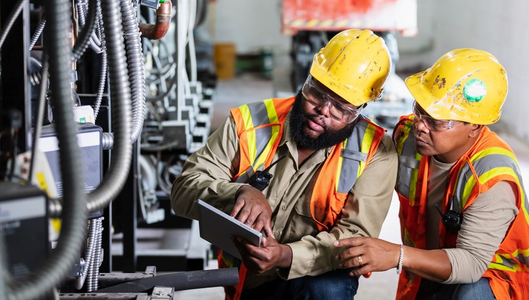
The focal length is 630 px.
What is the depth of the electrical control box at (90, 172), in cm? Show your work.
Edges: (87, 122), (89, 218)
True size ≈ 26.0 cm
Apparent size = √((89 - 87)² + (218 - 122)²) = 96 px
Distance = focal length · true size / apparent size = 630 · 26.0 / 96 = 170.6 cm
